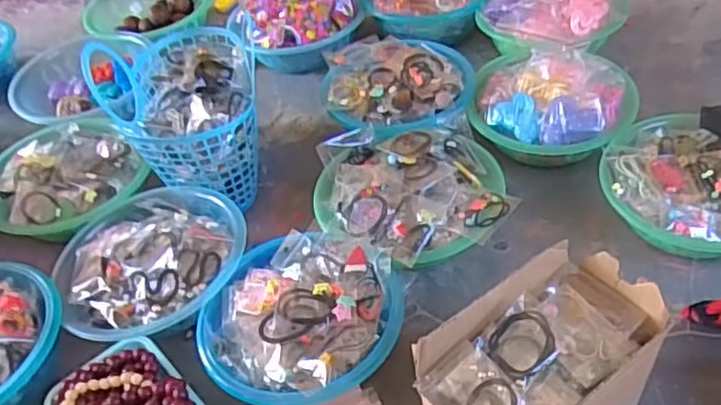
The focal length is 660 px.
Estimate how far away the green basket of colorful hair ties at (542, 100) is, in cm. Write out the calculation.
Edge pixels: (469, 108), (639, 108)
Actual size ≈ 24.4 cm
Apparent size = 639 - 469 = 170 px
Depth = focal length * actual size / apparent size = 660 * 24.4 / 170 = 94.7 cm
